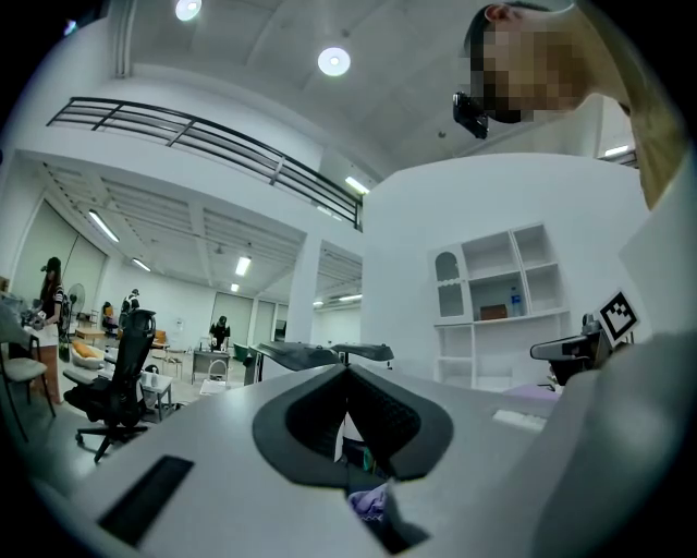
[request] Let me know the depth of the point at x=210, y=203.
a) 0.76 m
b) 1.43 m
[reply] b)
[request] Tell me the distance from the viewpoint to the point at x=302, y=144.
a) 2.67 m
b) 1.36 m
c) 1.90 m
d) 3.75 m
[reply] a)
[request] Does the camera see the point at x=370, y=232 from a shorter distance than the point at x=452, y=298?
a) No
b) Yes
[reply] a)
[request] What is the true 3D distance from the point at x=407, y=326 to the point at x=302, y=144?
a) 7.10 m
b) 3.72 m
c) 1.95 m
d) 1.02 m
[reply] b)
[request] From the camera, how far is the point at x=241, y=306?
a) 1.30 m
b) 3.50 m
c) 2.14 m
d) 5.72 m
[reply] d)
